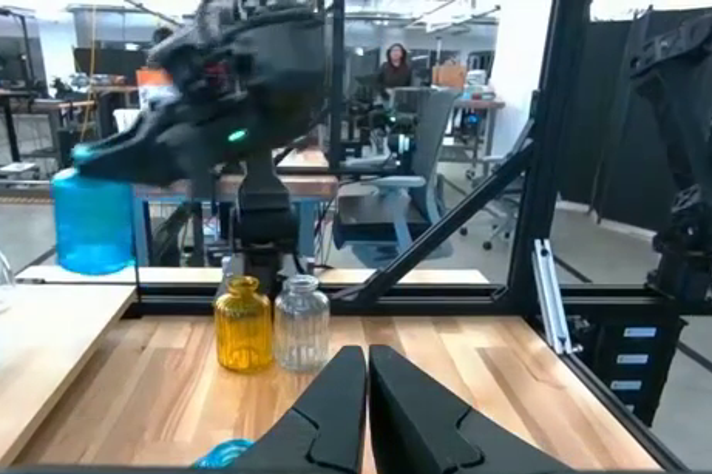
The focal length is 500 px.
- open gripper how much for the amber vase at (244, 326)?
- 6.1 cm
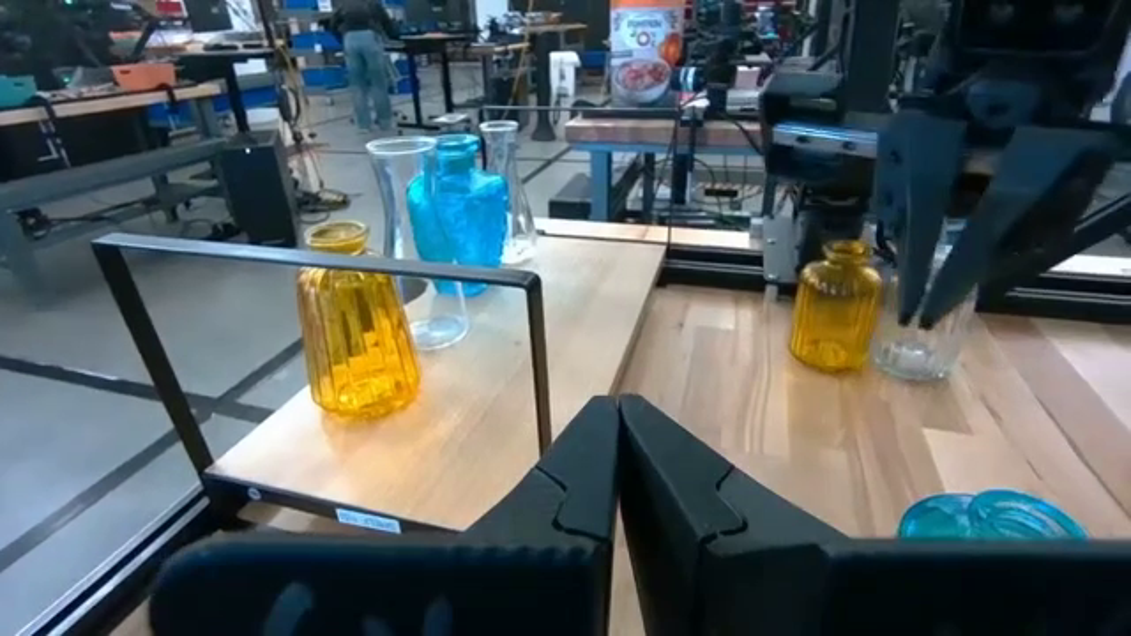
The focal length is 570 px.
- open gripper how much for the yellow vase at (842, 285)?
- 6.0 cm
